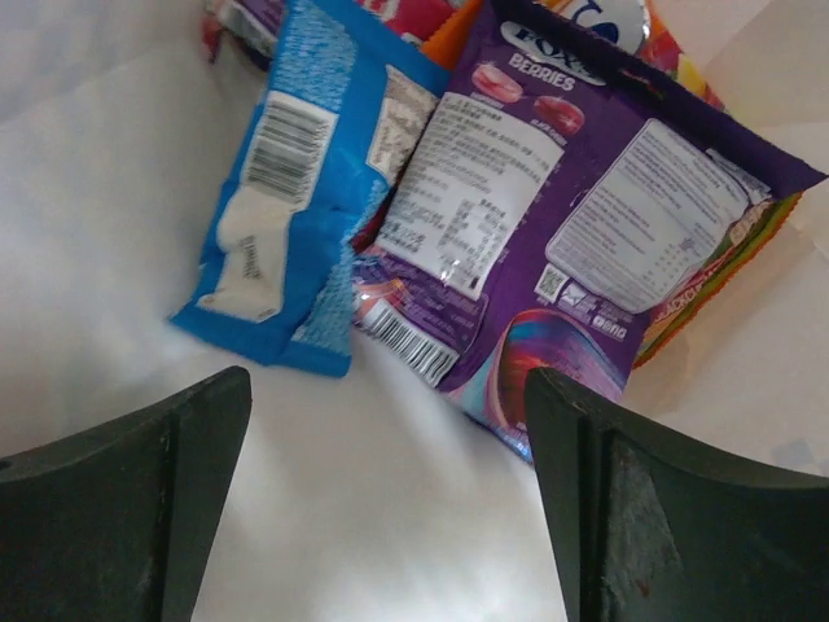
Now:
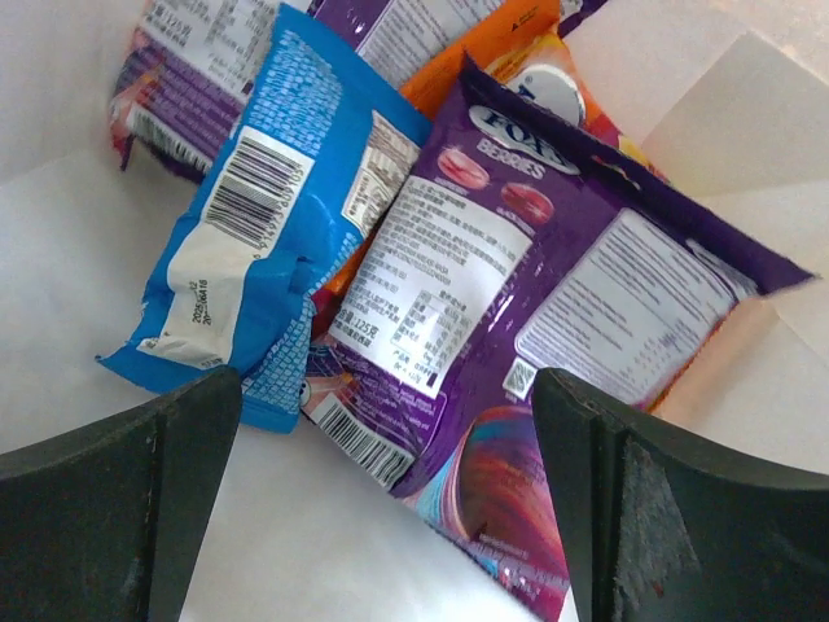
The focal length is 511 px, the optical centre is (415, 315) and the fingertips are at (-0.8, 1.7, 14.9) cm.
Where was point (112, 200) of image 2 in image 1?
[203, 88]
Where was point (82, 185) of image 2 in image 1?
[178, 72]
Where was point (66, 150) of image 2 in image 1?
[166, 38]
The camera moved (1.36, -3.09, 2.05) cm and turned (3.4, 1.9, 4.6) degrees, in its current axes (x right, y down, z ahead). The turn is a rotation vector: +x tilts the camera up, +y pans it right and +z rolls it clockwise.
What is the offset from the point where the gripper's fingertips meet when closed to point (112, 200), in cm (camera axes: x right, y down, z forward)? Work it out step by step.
In image 1: (203, 88)
Lens distortion: small
Corrected for the turn = (203, 88) rotated by (-3.4, -1.9, -4.6) degrees = (172, 138)
Disparity in y = 138 - 200 = -62 px
Pixels from centre = 138 - 315 = -177 px
Depth = (focal length * move down - pixels from centre * move ahead) / disparity = (511 * (-3.09) - (-177) * 2.05) / (-62) = (-1578.99 - (-362.85)) / (-62) = -1216.14 / (-62) = 19.6 cm
Right of the camera = (x - centre x) * depth / focal length = (112 - 415) * 19.6 / 511 = -11.6 cm
Down from the camera = (y - centre y) * depth / focal length = (200 - 315) * 19.6 / 511 = -4.4 cm
Offset = (right, down, depth) - fingertips = (-11.6, -4.4, 19.6) - (-0.8, 1.7, 14.9) = (-10.8, -6.1, 4.7) cm
Would the fingertips close on that exact spot? no
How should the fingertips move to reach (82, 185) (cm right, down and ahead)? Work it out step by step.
In image 1: (178, 72)
Lens distortion: small
Corrected for the turn = (178, 72) rotated by (-3.4, -1.9, -4.6) degrees = (146, 125)
Disparity in x = 146 - 82 = 64 px
Pixels from centre = 146 - 415 = -269 px
Depth = (focal length * move right - pixels from centre * move ahead) / disparity = (511 * 1.36 - (-269) * 2.05) / 64 = (694.96 - (-551.45)) / 64 = 1246.41 / 64 = 19.5 cm
Right of the camera: about -12.9 cm
Down from the camera: about -5.0 cm
Offset = (right, down, depth) - fingertips = (-12.9, -5.0, 19.5) - (-0.8, 1.7, 14.9) = (-12.1, -6.7, 4.6) cm
Would the fingertips close on that exact spot? no
